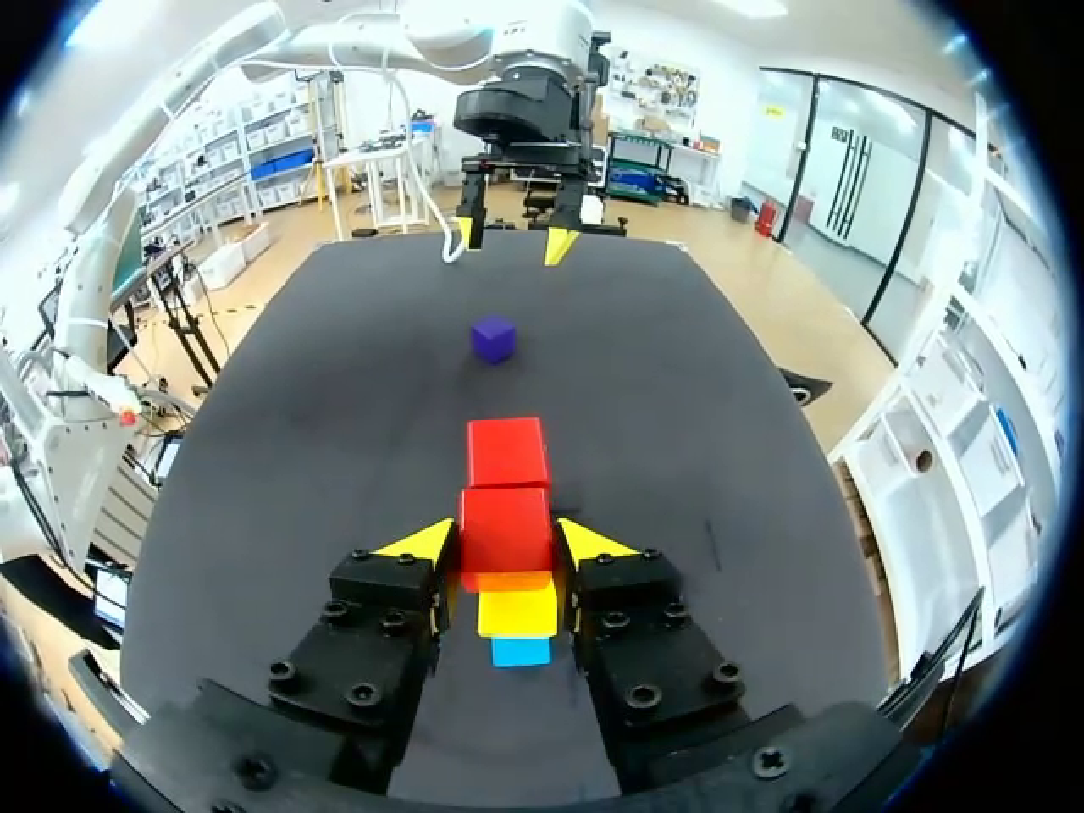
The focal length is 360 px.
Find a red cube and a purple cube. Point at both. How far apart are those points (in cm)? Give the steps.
Red cube: at (505, 449), depth ≈ 13.3 cm
Purple cube: at (492, 334), depth ≈ 32.5 cm
Difference across the image ≈ 7.8 cm
Depth difference = 32.5 − 13.3 = 19.2 cm
Straight-line distance = √(difference across the image² + depth difference²) = √(7.8² + 19.2²) = 20.7 cm
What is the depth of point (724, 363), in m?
0.357
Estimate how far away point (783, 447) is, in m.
0.277
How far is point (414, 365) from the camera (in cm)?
33.6
